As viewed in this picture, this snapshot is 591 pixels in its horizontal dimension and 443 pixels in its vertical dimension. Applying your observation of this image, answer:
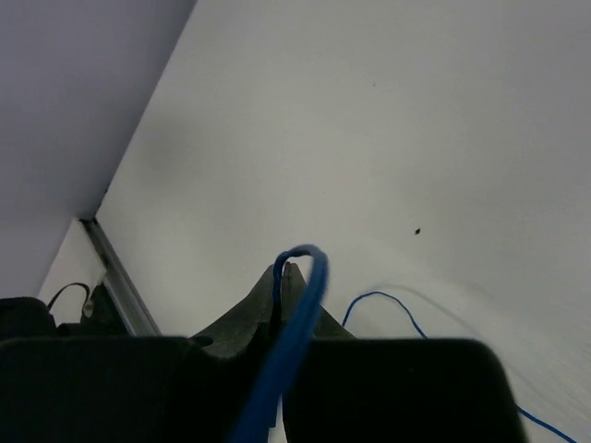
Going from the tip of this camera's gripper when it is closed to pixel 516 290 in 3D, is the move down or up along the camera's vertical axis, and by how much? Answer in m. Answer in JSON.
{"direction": "down", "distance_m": 0.020}

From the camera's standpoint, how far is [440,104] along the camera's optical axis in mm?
264

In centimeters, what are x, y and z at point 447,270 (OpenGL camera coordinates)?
(9.8, -3.1, -23.9)

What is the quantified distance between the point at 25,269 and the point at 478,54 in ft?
2.510

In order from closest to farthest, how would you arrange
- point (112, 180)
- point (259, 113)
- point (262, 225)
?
point (262, 225) < point (259, 113) < point (112, 180)

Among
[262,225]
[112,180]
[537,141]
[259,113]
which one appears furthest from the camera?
[112,180]

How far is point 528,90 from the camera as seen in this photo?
0.229 meters

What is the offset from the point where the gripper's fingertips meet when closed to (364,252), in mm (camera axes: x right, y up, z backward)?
(56, -3, -131)

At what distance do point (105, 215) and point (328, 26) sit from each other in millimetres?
454

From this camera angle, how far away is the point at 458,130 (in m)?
0.252

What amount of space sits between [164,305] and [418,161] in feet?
1.084

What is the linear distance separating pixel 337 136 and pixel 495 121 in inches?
4.95

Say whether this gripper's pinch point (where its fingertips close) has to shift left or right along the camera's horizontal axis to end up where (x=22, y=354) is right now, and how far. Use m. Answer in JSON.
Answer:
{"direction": "left", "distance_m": 0.020}

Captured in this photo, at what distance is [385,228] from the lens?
0.273 meters

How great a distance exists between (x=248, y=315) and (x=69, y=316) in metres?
0.623

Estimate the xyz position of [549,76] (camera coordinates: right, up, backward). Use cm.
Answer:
(15.6, 9.1, -22.3)

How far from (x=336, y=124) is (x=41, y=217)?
0.572 metres

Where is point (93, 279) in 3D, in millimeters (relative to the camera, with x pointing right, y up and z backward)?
(-313, -85, -557)

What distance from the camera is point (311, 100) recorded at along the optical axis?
348mm

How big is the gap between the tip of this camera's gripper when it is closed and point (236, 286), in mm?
224

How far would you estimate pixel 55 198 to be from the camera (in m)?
0.625

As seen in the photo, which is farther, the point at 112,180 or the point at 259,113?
the point at 112,180

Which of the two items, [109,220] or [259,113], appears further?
[109,220]

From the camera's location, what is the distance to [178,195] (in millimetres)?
463

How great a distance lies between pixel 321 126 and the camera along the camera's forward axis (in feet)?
1.095

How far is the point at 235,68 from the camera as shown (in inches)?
17.34

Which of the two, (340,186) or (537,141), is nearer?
(537,141)
